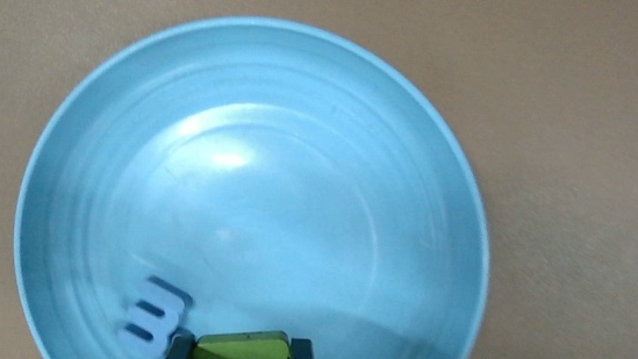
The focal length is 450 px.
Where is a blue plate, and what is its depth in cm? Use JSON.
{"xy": [251, 163], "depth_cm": 20.2}
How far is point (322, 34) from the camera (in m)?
0.170
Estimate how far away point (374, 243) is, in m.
0.201
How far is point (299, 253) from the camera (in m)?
0.206
